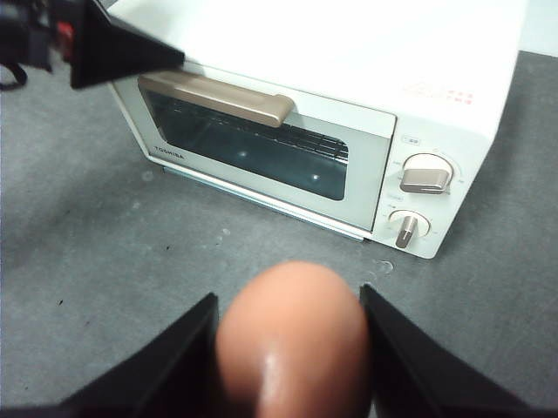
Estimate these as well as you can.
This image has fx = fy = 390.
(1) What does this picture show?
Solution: A white Toshiba toaster oven stands on a dark grey surface, with a black device reaching in at the upper left and a blurry, rounded orange-brown object between dark fingers in the foreground.
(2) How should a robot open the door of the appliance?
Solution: Grip the long handle along the top of the door and pull it gently outward and down.
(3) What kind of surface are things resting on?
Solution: A dark grey, speckled surface
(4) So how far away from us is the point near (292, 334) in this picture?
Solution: around 0.084 meters
